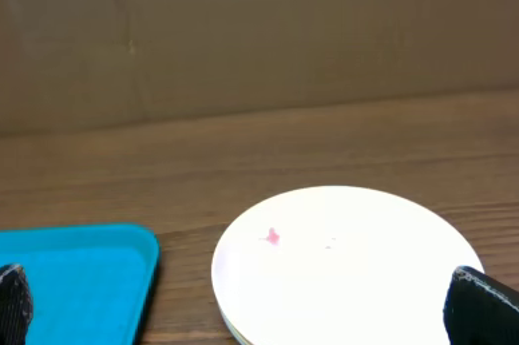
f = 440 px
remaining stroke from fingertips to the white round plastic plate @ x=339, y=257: 188 mm.
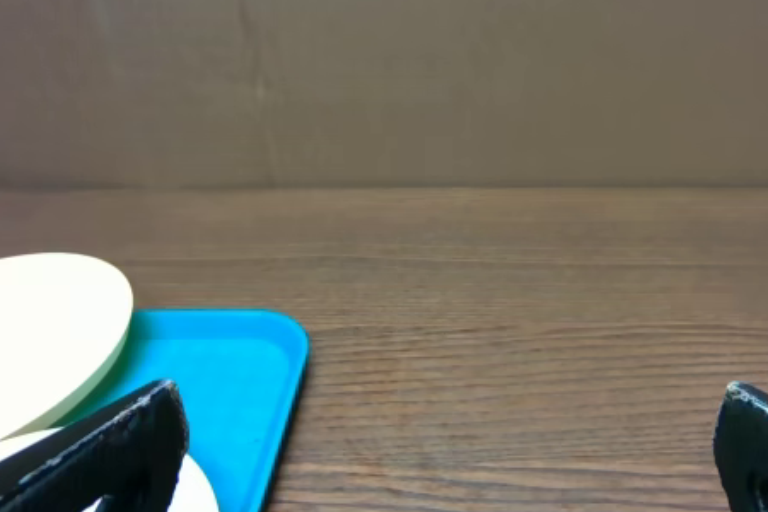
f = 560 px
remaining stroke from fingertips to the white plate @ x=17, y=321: 244 mm.
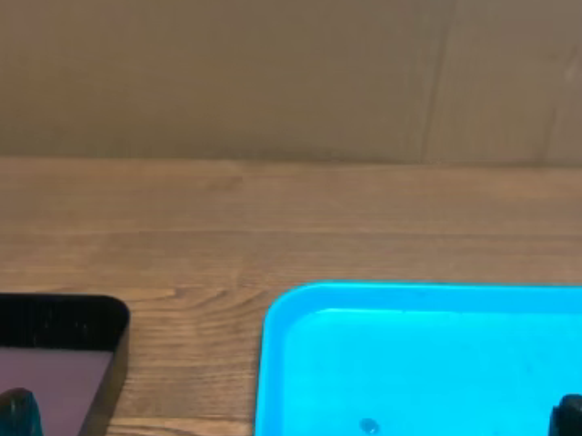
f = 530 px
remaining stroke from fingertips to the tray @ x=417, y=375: 183 mm.
